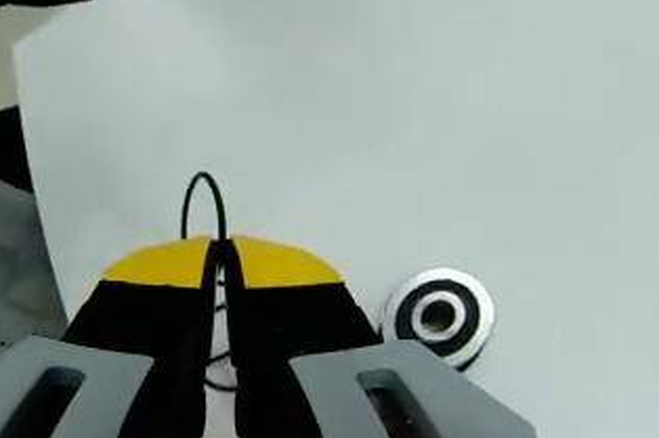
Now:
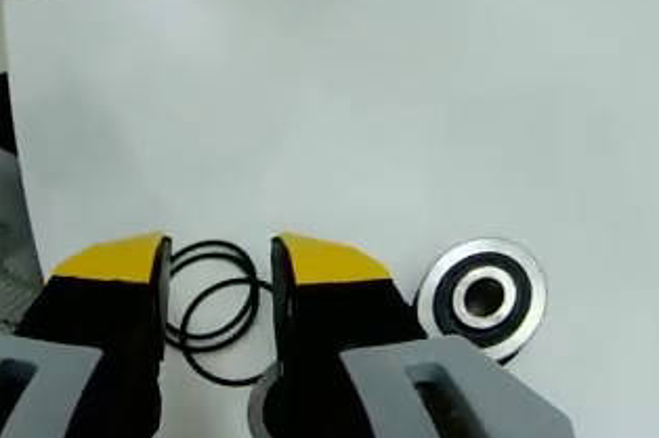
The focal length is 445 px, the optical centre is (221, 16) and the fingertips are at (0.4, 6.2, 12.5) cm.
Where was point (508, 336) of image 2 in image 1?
[460, 347]
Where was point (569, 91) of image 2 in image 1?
[530, 134]
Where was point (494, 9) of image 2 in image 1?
[468, 57]
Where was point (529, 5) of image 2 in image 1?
[502, 52]
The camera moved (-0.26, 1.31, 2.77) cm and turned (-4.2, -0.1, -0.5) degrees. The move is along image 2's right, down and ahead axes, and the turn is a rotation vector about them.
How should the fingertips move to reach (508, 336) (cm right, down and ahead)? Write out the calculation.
In image 1: (460, 347)
Lens distortion: too large to triangulate
Depth ≈ 8.2 cm
Right of the camera ≈ 8.1 cm
Down from the camera ≈ 9.1 cm
From the fingertips = (right, down, depth) - fingertips = (8.1, 9.1, 8.2) - (0.4, 6.2, 12.5) = (7.7, 2.9, -4.3) cm
Between the fingers? no
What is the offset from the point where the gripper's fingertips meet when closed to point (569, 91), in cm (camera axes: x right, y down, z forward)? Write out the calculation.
In image 1: (530, 134)
Lens distortion: too large to triangulate
Depth ≈ 15.0 cm
Right of the camera ≈ 15.3 cm
Down from the camera ≈ 3.3 cm
From the fingertips = (right, down, depth) - fingertips = (15.3, 3.3, 15.0) - (0.4, 6.2, 12.5) = (14.9, -2.9, 2.5) cm
Between the fingers? no
